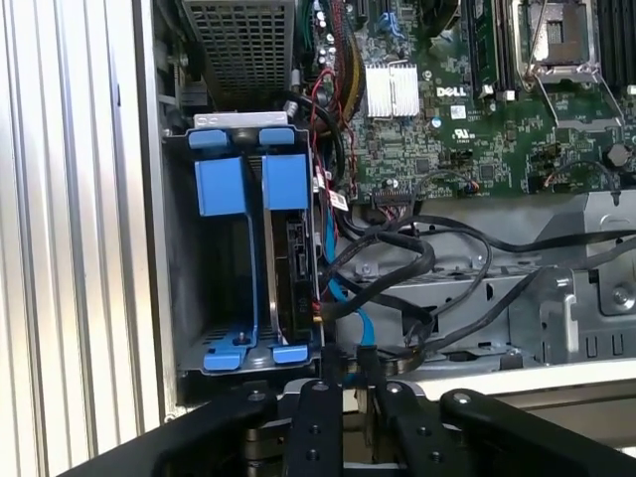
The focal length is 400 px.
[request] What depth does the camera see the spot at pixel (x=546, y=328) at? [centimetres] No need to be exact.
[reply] 22 centimetres
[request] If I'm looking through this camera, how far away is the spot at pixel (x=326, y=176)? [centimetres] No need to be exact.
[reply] 28 centimetres
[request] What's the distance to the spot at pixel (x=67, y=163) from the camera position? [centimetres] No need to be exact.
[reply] 33 centimetres
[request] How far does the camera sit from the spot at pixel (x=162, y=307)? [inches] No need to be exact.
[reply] 7 inches
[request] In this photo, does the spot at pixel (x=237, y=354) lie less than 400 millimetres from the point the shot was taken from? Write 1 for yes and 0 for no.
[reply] 1
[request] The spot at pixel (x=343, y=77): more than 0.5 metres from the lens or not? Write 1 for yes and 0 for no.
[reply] 0
